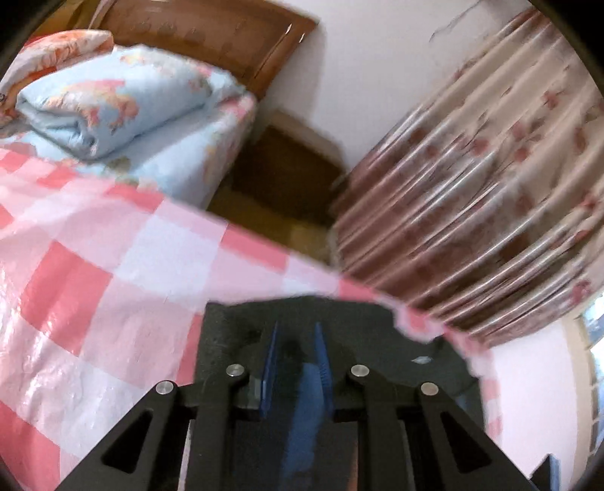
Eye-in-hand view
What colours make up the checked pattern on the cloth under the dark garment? The checked cloth is red or pink and white.
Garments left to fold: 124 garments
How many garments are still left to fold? 124 garments
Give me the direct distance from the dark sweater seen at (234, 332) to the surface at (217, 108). ~87.6 centimeters
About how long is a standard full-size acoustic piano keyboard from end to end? A standard 88-key piano keyboard is about 1.2 metres long.
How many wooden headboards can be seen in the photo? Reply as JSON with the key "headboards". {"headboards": 1}
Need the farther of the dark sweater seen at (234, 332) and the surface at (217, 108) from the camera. the surface at (217, 108)
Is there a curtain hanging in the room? Yes, there is.
